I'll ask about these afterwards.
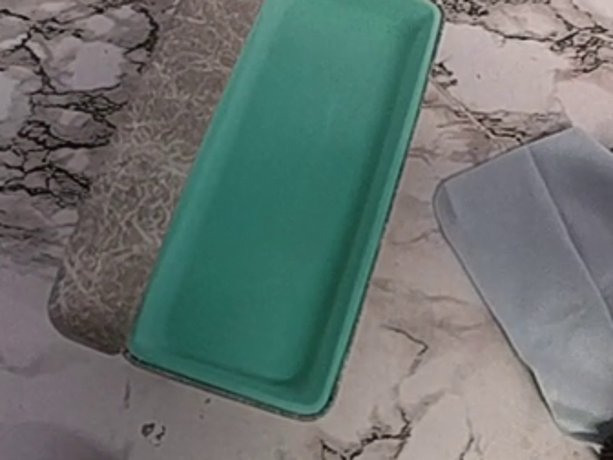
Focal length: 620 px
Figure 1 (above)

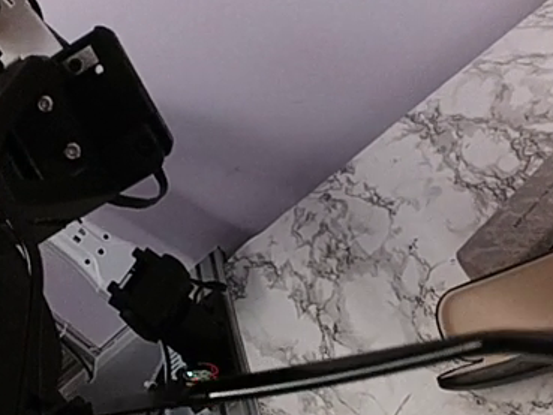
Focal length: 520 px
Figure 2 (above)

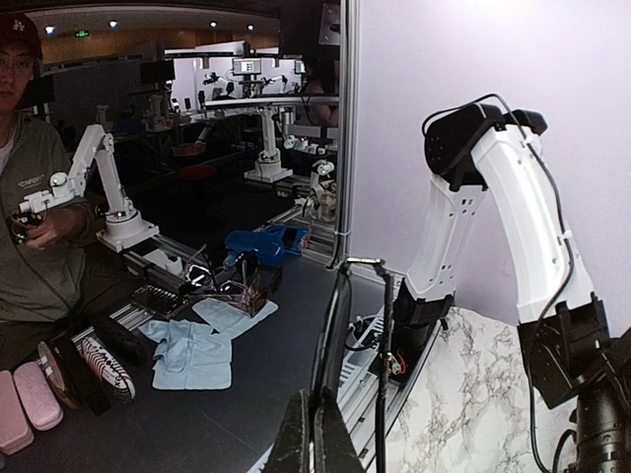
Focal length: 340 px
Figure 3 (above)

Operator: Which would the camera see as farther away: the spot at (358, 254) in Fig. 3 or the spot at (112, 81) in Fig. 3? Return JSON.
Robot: {"answer": "spot at (112, 81) in Fig. 3"}
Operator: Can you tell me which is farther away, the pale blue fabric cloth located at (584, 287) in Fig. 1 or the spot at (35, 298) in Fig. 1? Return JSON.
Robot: {"answer": "pale blue fabric cloth located at (584, 287) in Fig. 1"}
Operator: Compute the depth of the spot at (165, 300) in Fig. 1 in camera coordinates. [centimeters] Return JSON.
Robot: {"answer_cm": 19.0}
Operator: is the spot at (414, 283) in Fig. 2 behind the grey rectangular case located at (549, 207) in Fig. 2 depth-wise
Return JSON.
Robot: {"answer": true}
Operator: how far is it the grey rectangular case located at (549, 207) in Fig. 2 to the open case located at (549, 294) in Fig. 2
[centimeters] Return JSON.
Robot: {"answer_cm": 8.2}
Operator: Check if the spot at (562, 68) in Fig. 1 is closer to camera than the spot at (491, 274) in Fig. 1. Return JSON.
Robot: {"answer": false}
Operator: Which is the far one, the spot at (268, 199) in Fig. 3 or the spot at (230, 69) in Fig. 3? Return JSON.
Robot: {"answer": "spot at (230, 69) in Fig. 3"}
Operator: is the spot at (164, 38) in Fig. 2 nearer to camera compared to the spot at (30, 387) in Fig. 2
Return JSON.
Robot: {"answer": false}
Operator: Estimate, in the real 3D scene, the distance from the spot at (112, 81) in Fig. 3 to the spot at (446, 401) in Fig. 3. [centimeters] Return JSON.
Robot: {"answer_cm": 342.7}
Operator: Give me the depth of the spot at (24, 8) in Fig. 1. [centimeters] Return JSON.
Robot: {"answer_cm": 21.5}
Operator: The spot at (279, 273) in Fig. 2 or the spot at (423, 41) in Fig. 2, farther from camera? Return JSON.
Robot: {"answer": "spot at (423, 41) in Fig. 2"}
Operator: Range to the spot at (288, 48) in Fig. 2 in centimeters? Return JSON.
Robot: {"answer_cm": 72.1}
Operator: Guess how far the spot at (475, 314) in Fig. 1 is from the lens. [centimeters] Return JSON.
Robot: {"answer_cm": 20.8}
